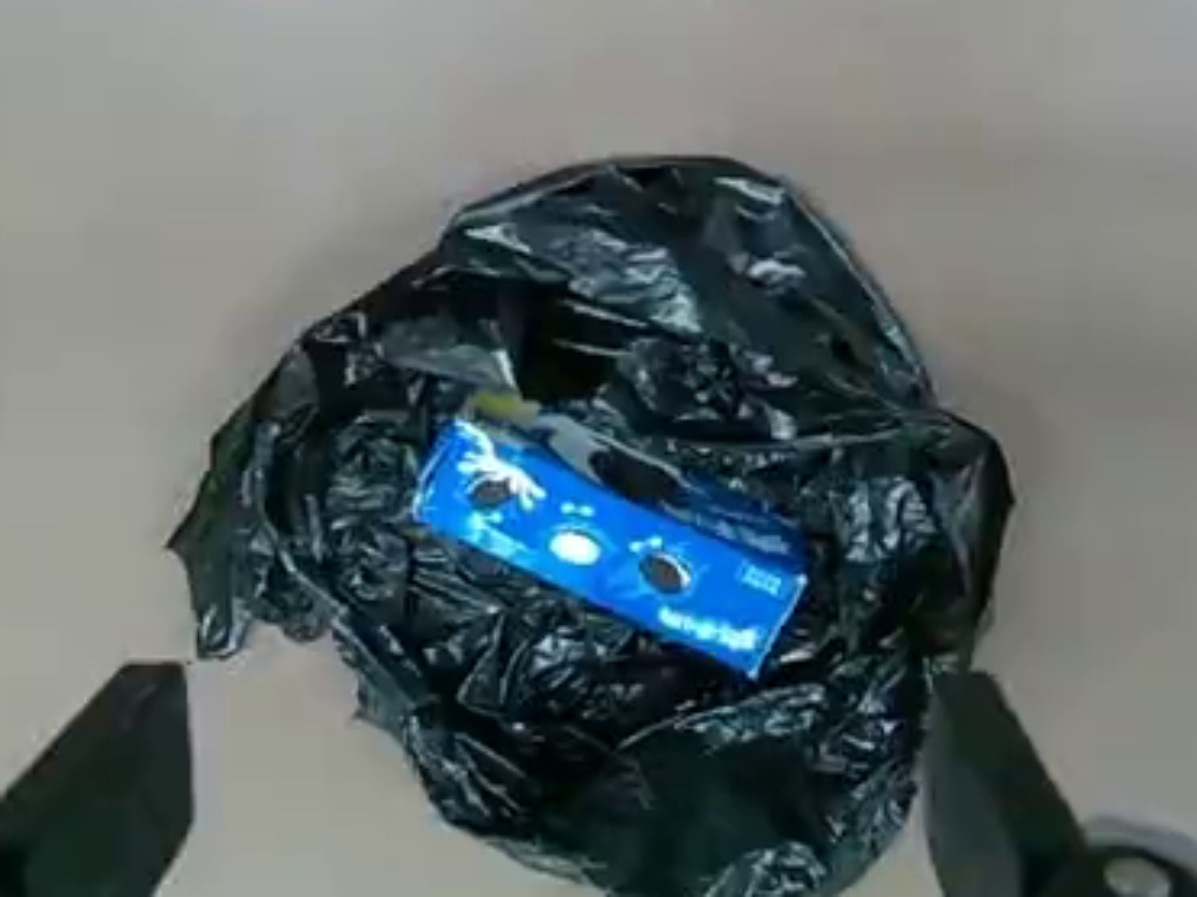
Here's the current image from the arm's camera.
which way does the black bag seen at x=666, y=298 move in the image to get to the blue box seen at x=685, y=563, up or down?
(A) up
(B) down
(B)

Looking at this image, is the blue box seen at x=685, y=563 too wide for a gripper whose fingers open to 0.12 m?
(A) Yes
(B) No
(B)

